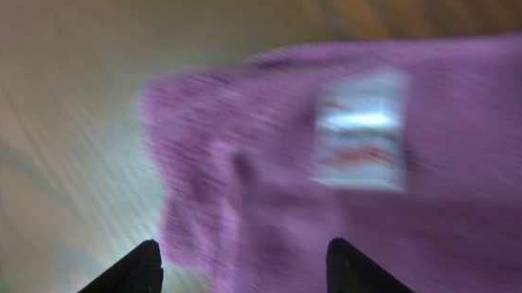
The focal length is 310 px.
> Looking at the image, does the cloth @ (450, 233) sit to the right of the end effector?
Yep.
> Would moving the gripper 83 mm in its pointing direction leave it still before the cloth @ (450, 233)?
Nope.
